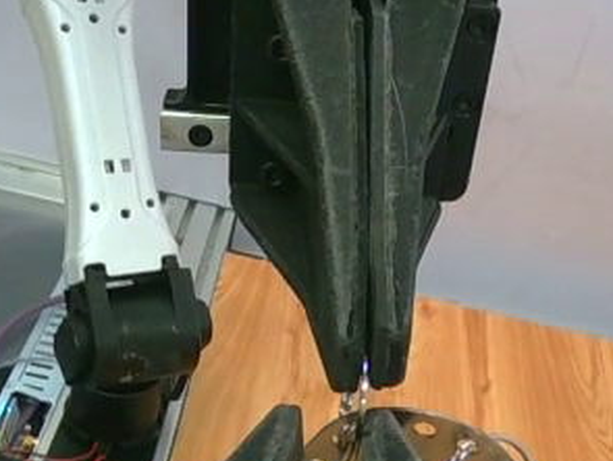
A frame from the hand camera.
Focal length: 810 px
estimated depth of pixel 489,362 = 747 mm.
depth to pixel 541,165 = 787 mm.
pixel 223,347 z distance from camera = 689 mm.
pixel 73,34 camera depth = 509 mm.
distance pixel 555,167 to pixel 489,362 = 203 mm.
